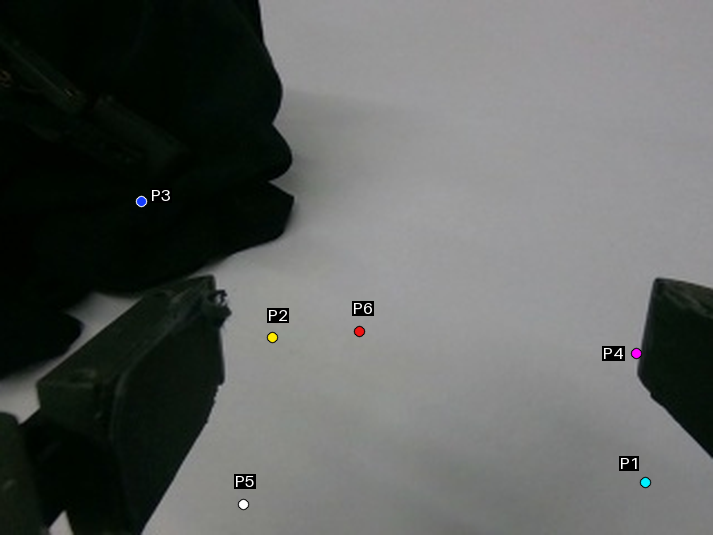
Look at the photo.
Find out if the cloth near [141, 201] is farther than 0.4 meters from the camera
No
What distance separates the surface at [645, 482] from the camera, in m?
0.140 meters
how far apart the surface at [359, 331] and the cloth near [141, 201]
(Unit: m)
0.098 meters
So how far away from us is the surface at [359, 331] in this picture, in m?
0.190 meters
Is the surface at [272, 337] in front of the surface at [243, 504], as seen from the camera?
No
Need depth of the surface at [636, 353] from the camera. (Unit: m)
0.166 meters
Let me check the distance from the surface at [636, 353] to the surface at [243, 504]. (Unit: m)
0.143 meters
